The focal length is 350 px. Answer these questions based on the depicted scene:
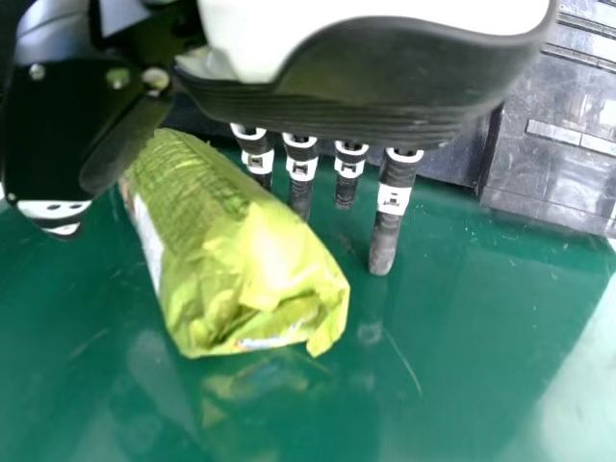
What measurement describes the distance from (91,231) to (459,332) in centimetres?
18.3

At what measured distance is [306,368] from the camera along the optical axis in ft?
0.352

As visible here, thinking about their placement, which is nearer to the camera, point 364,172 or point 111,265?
point 111,265

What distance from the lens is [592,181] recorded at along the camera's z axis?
0.543 feet

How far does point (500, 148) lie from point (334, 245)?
108 millimetres

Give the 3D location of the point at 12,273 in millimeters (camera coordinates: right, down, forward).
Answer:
(-147, 31, 124)

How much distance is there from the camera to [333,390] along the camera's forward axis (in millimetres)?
100

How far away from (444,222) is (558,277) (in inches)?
2.88

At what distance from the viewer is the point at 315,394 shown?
99 millimetres

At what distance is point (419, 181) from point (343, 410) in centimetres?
18.2

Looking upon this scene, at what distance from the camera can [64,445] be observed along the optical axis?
0.222 ft

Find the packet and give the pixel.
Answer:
[236, 245]

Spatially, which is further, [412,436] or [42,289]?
[42,289]

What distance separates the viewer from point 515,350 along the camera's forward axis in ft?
0.375

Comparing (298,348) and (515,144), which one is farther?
(515,144)

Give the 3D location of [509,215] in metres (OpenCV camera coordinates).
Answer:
(0.124, 0.004, 0.212)

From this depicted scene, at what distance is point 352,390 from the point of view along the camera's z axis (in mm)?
101

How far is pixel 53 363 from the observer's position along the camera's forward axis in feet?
0.299
